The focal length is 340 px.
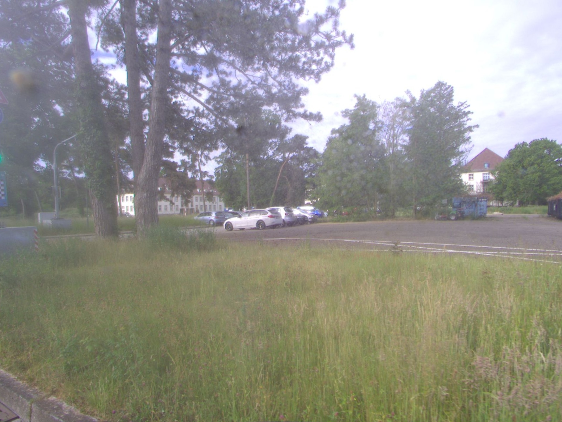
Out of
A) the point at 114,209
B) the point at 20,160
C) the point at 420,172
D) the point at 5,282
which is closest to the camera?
the point at 5,282

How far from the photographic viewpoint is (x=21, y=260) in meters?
6.65

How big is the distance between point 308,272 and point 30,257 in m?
5.11

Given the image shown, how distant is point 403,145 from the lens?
28570 mm

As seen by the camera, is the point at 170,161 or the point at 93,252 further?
the point at 170,161

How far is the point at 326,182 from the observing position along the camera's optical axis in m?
28.6

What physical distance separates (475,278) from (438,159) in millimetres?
25043

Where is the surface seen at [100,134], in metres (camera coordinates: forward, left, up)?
(11.37, 5.91, 2.41)

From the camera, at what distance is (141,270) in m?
6.72

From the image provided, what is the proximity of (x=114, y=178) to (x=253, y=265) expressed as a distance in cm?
760

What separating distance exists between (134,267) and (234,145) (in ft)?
35.9

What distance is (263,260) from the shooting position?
633 cm

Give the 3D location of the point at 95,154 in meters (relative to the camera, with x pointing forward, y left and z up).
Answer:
(11.35, 6.08, 1.77)

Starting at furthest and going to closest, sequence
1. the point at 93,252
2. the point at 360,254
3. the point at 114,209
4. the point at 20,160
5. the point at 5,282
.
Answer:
1. the point at 20,160
2. the point at 114,209
3. the point at 93,252
4. the point at 360,254
5. the point at 5,282

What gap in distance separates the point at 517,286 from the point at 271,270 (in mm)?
3677

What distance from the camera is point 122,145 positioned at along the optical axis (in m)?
61.0

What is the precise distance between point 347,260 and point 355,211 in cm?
2305

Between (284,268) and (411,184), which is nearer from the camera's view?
(284,268)

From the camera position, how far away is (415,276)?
5.22 meters

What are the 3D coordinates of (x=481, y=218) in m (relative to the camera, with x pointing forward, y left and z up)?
(27.05, -15.77, -0.56)

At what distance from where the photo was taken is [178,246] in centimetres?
910

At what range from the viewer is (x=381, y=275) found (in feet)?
17.6

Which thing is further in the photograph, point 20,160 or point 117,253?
point 20,160
